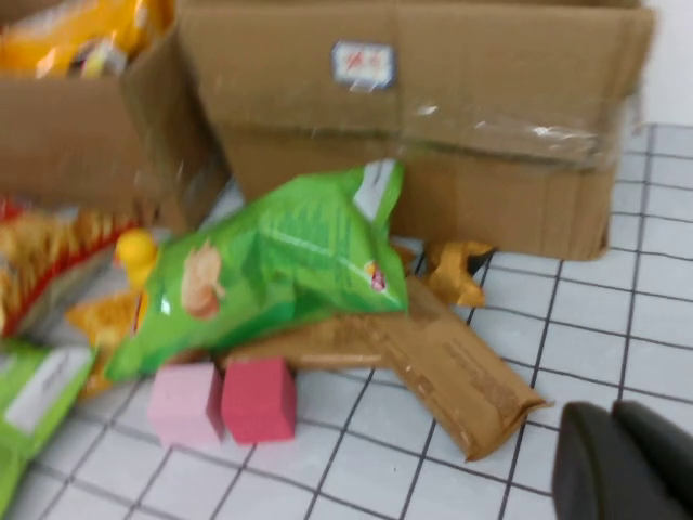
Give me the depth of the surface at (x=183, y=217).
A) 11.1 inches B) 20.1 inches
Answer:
B
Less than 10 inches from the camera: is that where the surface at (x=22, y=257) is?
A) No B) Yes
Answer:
A
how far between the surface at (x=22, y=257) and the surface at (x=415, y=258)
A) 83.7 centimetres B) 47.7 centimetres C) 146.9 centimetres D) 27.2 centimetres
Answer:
D
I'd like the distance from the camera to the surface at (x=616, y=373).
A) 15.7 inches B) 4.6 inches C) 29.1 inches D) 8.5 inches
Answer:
A
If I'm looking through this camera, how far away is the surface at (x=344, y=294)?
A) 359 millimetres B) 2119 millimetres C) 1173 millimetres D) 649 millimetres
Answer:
A
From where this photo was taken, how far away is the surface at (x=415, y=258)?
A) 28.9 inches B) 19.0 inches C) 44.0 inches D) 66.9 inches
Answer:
B
